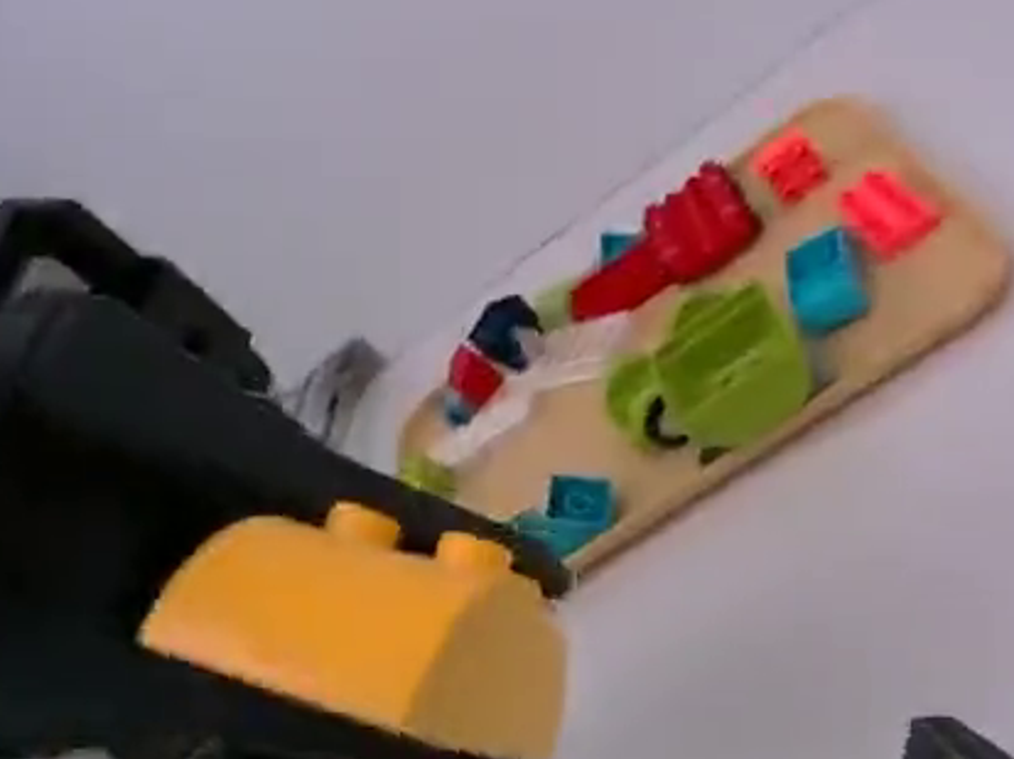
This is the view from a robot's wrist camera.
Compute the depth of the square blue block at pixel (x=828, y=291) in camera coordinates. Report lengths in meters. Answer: The camera is 0.456 meters from the square blue block at pixel (x=828, y=291).
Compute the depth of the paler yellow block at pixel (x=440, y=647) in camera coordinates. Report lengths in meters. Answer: The camera is 0.095 meters from the paler yellow block at pixel (x=440, y=647).
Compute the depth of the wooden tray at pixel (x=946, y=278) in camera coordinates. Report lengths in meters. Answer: The camera is 0.434 meters from the wooden tray at pixel (x=946, y=278).
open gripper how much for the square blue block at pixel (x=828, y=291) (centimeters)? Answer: I'd say 3.5 centimeters.
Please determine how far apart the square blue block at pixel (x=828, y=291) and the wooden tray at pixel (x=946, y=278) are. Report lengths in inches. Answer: Approximately 2.1 inches.
